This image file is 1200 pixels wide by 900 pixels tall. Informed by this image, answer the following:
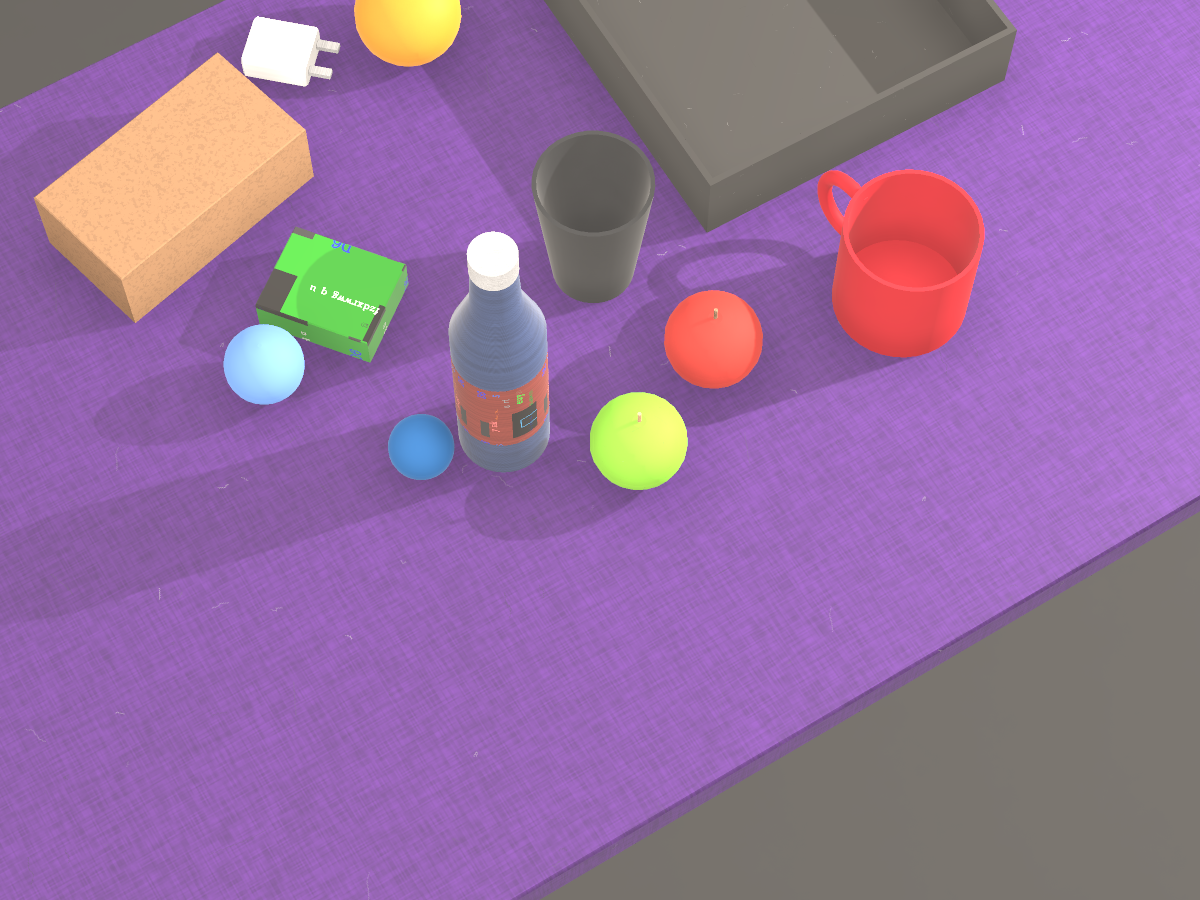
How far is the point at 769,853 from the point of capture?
97.16 inches

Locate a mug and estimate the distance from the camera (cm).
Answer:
[903, 250], 180.3 cm

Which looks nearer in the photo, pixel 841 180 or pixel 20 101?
pixel 841 180

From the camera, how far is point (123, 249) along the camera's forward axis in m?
1.74

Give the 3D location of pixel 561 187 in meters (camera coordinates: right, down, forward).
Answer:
(-0.025, -0.173, 1.754)

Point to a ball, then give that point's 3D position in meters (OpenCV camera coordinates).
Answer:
[421, 447], at (-0.114, -0.002, 1.697)

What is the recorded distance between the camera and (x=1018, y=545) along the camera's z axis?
1713 millimetres

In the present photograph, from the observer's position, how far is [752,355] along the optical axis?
5.664 feet

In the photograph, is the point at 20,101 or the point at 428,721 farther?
the point at 20,101

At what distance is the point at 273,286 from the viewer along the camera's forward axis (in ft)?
5.78

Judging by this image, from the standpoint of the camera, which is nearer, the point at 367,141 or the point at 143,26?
the point at 367,141

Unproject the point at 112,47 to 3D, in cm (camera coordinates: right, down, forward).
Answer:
(-52.2, -43.1, 285.6)

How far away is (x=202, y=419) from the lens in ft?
5.74

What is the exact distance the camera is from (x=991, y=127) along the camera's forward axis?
6.074 feet

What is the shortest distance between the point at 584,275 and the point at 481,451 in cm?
13.7

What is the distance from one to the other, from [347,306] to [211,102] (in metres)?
0.17

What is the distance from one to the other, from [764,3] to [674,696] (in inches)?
20.75

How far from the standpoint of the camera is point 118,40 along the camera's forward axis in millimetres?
2860

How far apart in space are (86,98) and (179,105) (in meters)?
0.11
